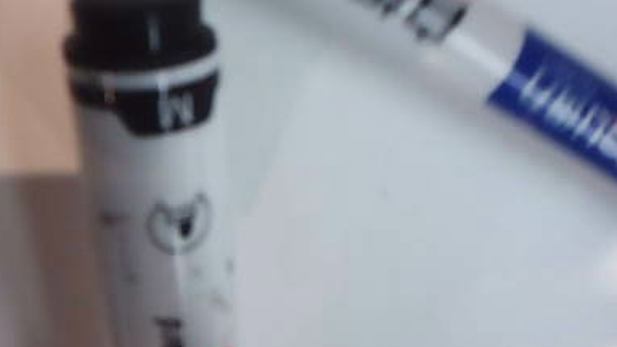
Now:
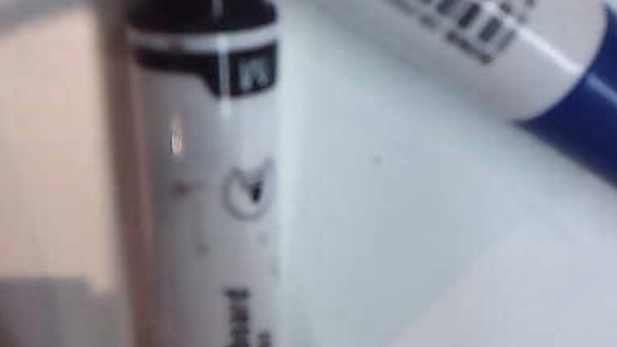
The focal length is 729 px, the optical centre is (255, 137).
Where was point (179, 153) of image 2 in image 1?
moved
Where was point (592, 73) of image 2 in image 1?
moved
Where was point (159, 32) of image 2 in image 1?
moved
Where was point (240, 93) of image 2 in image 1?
moved
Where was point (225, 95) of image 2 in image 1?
moved
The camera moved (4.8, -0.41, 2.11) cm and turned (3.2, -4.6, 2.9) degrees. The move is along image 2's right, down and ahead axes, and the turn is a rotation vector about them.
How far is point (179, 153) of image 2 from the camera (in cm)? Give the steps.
Match in image 1: it moved, so can't triangulate
Estimated depth ≈ 7.3 cm
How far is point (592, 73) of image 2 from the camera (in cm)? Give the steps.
Match in image 1: it moved, so can't triangulate
Estimated depth ≈ 7.1 cm
